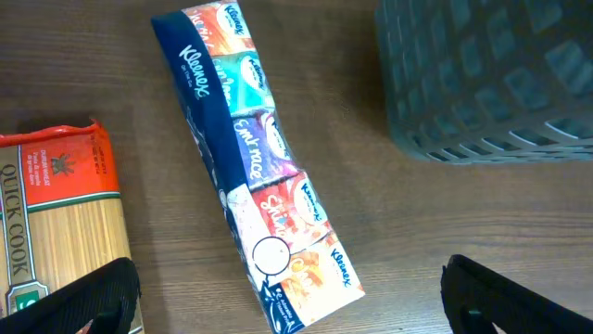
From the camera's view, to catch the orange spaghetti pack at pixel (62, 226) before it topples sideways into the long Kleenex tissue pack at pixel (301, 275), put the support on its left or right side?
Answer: Right.
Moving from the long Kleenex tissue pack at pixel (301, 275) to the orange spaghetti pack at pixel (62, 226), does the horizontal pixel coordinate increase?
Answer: No.
